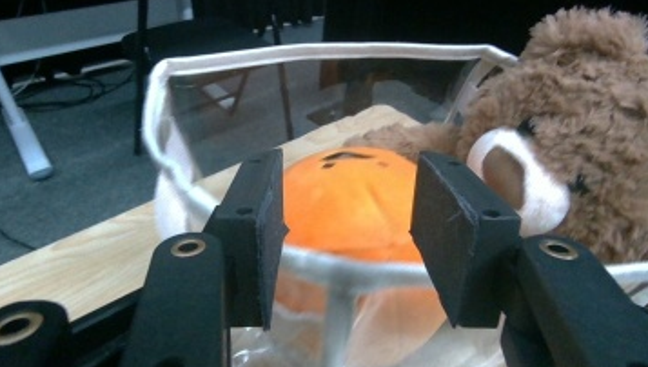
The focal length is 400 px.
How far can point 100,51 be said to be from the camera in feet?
6.022

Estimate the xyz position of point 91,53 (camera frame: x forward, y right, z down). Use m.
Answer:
(1.810, -1.102, -0.616)

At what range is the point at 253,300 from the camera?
79 mm

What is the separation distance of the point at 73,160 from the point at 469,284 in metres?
1.593

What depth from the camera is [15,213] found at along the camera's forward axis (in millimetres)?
1180

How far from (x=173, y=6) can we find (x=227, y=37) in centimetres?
57.0

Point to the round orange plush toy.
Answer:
(356, 206)

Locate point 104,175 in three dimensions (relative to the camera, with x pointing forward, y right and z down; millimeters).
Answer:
(1334, -758, -28)

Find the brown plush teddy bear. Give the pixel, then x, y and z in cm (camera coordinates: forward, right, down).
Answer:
[592, 135], at (18.9, 12.8, -2.3)

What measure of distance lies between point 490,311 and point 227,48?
1202mm

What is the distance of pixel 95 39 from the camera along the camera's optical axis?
151.6cm

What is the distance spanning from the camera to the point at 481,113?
235mm

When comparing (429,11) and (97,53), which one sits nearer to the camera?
(429,11)

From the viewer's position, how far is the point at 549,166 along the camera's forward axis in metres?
0.196

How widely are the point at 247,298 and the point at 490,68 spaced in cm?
27.4

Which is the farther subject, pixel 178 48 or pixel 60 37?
pixel 60 37

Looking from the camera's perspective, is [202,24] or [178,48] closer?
[178,48]

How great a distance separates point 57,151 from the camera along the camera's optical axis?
4.611 feet

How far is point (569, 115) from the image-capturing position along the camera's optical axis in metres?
0.196
